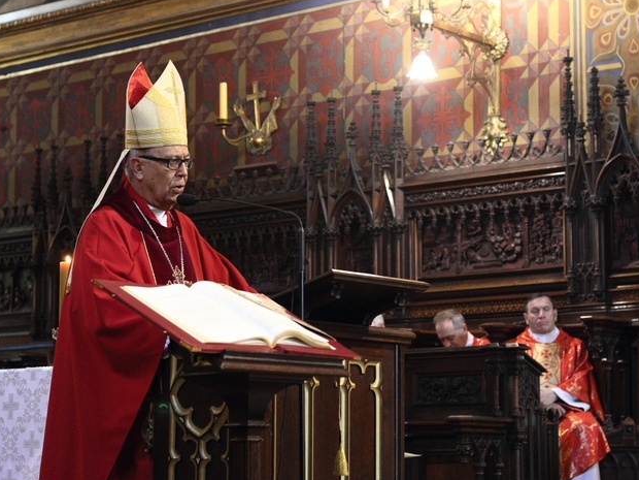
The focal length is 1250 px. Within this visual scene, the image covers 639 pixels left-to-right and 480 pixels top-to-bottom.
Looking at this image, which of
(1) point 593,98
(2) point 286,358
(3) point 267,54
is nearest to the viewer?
(2) point 286,358

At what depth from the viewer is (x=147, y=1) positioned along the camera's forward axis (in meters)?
13.6

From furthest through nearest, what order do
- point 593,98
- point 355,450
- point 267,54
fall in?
point 267,54
point 593,98
point 355,450

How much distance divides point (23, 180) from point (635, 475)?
8.30 meters

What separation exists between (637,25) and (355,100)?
9.23 feet

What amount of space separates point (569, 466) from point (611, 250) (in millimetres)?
2256

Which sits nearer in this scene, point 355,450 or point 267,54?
point 355,450

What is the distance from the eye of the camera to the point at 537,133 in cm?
1092

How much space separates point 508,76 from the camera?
11.1m

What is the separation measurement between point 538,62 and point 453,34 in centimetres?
80

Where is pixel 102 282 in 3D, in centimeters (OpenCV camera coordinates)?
(-71, 14, 410)

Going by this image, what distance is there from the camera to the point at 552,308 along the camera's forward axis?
967 centimetres

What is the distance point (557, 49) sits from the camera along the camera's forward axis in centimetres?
1094

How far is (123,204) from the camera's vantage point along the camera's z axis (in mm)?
4778

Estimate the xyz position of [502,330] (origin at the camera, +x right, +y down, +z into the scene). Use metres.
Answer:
(1.45, 0.72, 9.97)

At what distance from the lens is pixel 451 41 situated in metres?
11.5

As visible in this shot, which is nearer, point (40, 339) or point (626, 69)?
point (626, 69)

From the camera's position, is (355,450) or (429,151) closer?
(355,450)

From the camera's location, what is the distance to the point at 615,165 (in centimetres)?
1020

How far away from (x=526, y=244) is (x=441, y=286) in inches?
34.7

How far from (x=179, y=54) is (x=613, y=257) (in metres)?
5.44

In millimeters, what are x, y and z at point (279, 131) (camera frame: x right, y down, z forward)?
(-398, -1087, 12562)

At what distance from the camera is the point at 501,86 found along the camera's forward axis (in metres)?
11.2
